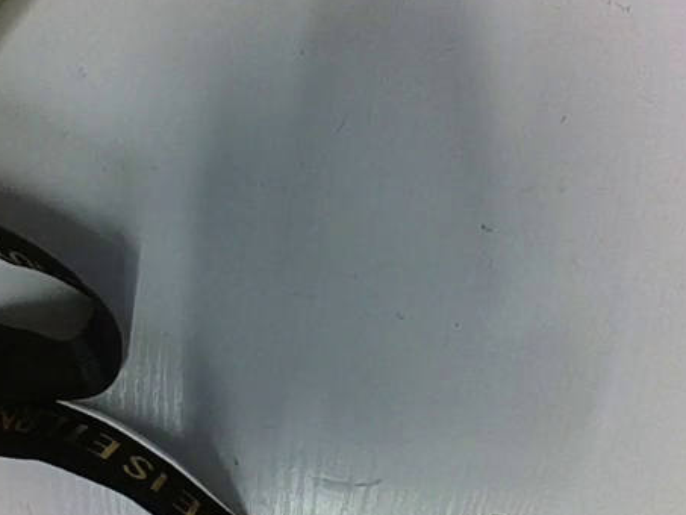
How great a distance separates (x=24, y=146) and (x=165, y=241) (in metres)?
0.055

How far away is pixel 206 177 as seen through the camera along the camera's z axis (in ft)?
0.427

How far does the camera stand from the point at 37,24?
0.131 meters

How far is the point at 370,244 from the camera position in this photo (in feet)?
0.424

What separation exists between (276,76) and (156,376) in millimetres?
85

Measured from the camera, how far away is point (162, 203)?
0.429 feet

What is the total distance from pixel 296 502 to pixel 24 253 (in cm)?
10.4

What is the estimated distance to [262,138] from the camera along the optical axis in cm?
12.9

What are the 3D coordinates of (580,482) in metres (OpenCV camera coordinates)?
(0.068, 0.063, 0.129)

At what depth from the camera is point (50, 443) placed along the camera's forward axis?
0.414 feet

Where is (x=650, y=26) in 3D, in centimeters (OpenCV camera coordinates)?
(8.9, -6.8, 12.4)

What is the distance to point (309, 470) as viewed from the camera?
13.2cm

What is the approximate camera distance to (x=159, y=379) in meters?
0.133

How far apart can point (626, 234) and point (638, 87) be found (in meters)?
0.042

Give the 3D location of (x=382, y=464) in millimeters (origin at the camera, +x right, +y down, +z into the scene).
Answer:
(10, 55, 131)

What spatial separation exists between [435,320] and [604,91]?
78 millimetres

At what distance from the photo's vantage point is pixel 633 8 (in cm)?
12.4

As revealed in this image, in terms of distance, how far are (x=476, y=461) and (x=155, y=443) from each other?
0.089 metres
